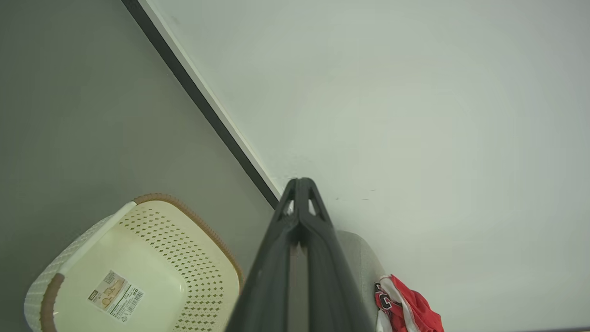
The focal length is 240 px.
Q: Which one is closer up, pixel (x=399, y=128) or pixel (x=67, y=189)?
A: Pixel (x=67, y=189).
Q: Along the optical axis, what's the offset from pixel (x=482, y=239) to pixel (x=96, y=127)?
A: -14.3 inches.
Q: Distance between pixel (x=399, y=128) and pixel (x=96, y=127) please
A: 27.0 inches.
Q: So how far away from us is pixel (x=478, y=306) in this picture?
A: 41.4 inches.
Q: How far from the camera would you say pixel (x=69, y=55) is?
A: 16.6 inches.
